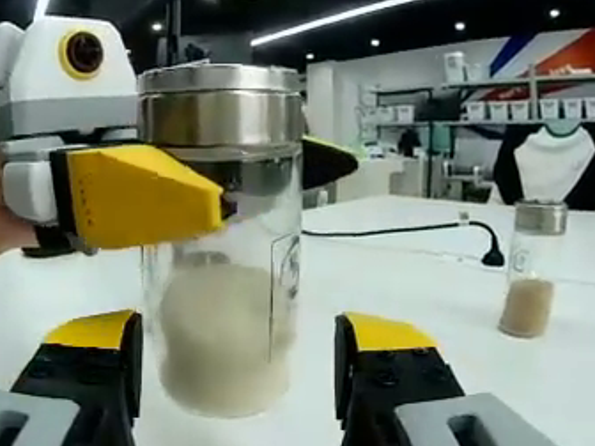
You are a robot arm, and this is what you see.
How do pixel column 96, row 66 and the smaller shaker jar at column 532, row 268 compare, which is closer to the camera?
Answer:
Pixel column 96, row 66.
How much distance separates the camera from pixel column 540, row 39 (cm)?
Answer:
Approx. 390.3 centimeters.
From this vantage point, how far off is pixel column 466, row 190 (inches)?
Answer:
Approx. 174.8 inches.
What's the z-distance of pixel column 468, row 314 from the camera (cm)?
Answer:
Approx. 36.5 centimeters.
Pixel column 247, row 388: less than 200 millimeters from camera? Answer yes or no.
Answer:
Yes.
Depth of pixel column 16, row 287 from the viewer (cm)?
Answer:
Approx. 34.8 centimeters.
